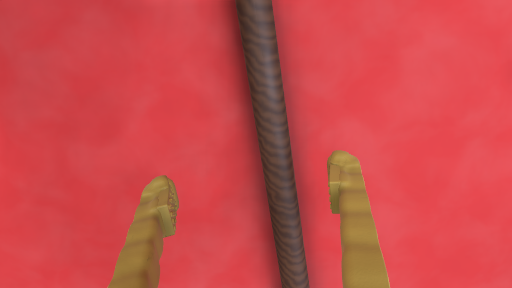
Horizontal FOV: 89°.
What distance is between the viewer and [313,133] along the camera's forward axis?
20.8cm

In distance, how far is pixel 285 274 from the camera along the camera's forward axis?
0.711 feet

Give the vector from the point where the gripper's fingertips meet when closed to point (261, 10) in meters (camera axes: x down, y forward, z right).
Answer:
(-0.107, -0.007, 0.006)

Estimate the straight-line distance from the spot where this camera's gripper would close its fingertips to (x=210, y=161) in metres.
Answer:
0.056

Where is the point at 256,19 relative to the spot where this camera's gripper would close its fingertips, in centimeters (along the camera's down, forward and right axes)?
(-10.2, -0.6, 0.3)

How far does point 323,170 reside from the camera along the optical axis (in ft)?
0.709

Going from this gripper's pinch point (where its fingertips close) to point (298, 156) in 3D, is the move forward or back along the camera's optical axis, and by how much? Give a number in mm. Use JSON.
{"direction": "forward", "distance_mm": 41}

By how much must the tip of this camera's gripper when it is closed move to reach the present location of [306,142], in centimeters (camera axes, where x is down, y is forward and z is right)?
(-2.5, 3.8, 4.3)

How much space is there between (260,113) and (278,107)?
1.3 centimetres

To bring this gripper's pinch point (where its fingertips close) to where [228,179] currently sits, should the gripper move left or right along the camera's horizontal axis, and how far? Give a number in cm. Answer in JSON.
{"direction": "left", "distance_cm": 2.0}

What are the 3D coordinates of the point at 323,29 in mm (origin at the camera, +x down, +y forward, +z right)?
(-82, 189, 48)

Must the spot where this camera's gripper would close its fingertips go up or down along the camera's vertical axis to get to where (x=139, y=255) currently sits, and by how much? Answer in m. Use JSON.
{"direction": "down", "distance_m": 0.018}

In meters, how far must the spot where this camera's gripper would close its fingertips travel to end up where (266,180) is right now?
0.030

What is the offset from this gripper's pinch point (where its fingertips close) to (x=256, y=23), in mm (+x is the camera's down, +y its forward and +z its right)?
(-100, -6, 3)

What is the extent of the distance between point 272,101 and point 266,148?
0.034 m

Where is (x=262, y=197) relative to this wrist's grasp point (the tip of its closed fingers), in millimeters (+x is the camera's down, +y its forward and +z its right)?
(22, 51, 8)

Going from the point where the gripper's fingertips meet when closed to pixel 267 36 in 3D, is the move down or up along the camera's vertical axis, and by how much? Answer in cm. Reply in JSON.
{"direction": "up", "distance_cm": 9.3}

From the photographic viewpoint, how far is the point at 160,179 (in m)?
0.160

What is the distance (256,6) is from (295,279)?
0.205m

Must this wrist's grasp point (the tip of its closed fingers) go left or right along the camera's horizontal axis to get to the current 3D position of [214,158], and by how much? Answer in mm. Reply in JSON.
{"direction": "left", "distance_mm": 31}
